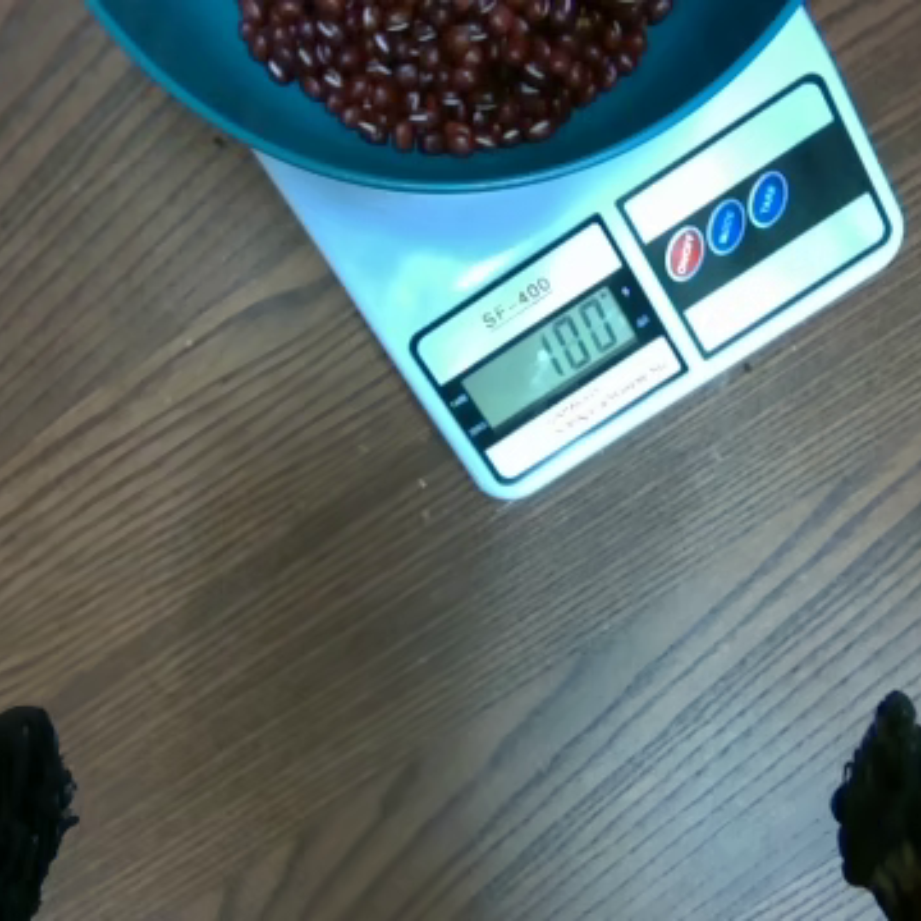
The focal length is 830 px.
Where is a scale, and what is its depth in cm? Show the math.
Location: (566, 295)
Endpoints: (379, 336), (829, 57)
Apparent size = √((829 − 379)² + (336 − 57)²) = 529 px
Real size ≈ 15.2 cm
Depth = focal length × real size ÷ apparent size = 830 × 15.2 ÷ 529 = 23.8 cm
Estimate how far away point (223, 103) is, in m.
0.17
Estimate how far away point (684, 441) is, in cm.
27.7
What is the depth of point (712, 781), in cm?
29.8
